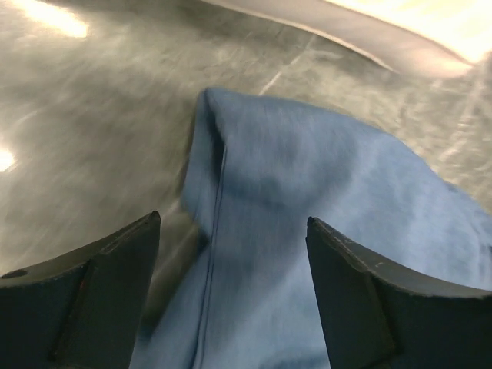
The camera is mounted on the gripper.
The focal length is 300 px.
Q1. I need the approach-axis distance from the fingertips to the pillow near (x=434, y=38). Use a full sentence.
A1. In the gripper's forward direction, the gap from the tips to the pillow measures 59 millimeters.

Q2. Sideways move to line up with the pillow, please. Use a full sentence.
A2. The horizontal offset in the image from the tool tip to the pillow is 92 millimeters to the right.

